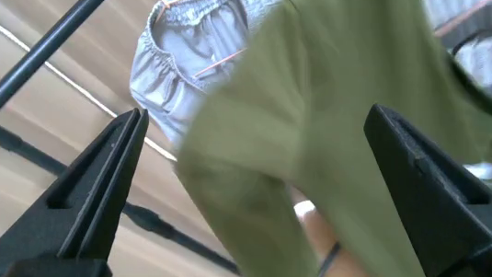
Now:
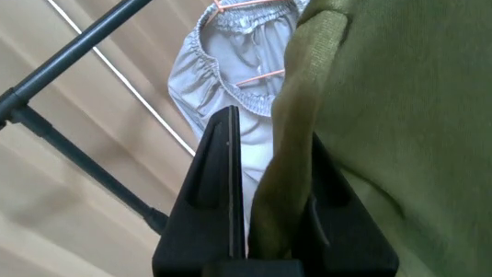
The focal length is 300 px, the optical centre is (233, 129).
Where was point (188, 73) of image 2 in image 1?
[147, 72]
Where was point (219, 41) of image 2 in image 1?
[171, 37]
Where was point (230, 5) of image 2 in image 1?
[175, 0]
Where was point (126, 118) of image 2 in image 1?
[93, 130]
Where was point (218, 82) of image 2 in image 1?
[177, 75]
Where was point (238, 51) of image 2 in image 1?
[191, 43]
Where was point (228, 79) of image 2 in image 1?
[186, 72]
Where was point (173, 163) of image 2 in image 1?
[148, 167]
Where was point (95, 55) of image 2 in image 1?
[50, 71]
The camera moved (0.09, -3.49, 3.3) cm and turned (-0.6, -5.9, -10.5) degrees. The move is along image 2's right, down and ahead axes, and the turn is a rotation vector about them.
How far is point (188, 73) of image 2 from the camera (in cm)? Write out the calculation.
Match in image 1: (147, 72)
Lens distortion: small
Without the rotation = (147, 72) rotated by (0.6, 5.9, 10.5) degrees = (191, 58)
Shift in y = 58 - 73 = -15 px
Pixels from centre = 58 - 129 = -71 px
Depth = (focal length * move down - pixels from centre * move ahead) / shift = (300 * (-3.49) - (-71) * 3.3) / (-15) = (-1047 - (-234.3)) / (-15) = -812.7 / (-15) = 54.2 cm
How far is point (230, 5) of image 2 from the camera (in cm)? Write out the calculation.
Match in image 1: (175, 0)
Lens distortion: small
Without the rotation = (175, 0) rotated by (0.6, 5.9, 10.5) degrees = (231, -8)
Shift in y = -8 - 5 = -13 px
Pixels from centre = -8 - 129 = -137 px
Depth = (focal length * move down - pixels from centre * move ahead) / shift = (300 * (-3.49) - (-137) * 3.3) / (-13) = (-1047 - (-452.1)) / (-13) = -594.9 / (-13) = 45.8 cm
